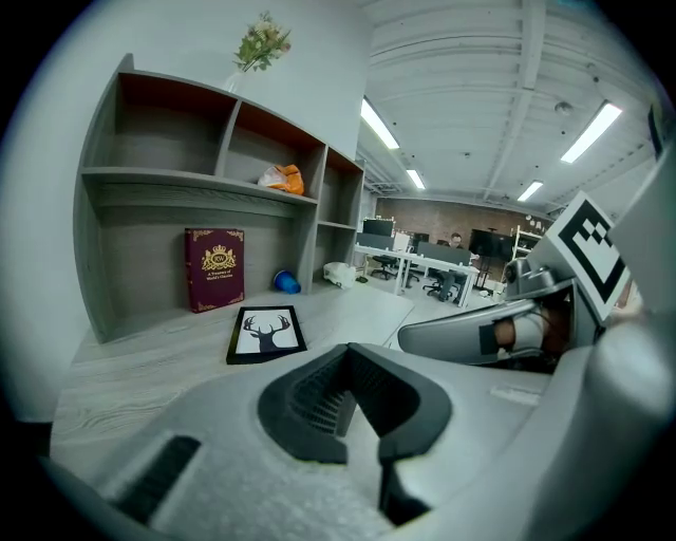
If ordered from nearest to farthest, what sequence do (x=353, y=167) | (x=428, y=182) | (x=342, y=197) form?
(x=353, y=167)
(x=342, y=197)
(x=428, y=182)

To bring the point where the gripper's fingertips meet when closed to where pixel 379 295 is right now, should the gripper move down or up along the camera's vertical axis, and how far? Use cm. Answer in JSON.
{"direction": "down", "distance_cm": 6.1}

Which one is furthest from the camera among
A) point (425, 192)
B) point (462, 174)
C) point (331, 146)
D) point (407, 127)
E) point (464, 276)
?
point (425, 192)

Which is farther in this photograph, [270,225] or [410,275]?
[410,275]

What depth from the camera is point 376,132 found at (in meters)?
1.792

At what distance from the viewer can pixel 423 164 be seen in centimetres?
309.0

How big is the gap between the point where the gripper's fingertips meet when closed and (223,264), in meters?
0.445

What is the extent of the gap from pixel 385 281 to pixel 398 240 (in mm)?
1225

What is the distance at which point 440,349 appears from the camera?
9.4 cm

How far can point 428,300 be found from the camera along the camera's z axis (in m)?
2.701

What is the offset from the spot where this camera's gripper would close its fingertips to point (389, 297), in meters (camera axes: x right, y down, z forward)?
(0.192, 0.068, 0.565)

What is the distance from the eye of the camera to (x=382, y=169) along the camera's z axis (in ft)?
12.206

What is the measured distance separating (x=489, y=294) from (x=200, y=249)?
5384 mm

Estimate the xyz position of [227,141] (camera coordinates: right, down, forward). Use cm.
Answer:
(-25.8, -28.8, 25.2)

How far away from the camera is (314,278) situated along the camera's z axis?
0.770m

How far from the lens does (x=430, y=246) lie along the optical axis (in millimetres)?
2335

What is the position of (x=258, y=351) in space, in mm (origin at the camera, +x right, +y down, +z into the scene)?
(-164, 158, 267)

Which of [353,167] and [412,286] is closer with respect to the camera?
[353,167]

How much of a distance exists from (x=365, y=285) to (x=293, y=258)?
38.0 centimetres

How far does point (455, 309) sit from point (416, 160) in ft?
10.558

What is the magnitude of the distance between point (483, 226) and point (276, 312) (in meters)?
5.775

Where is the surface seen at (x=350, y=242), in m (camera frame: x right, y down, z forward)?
(0.033, -0.131, 0.760)

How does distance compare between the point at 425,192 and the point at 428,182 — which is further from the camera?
the point at 425,192

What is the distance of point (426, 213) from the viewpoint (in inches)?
185.68

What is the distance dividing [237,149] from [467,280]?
327.3 cm

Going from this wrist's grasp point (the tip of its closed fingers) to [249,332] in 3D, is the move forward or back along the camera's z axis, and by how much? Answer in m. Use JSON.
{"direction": "forward", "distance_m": 0.203}

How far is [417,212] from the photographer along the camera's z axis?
191.09 inches
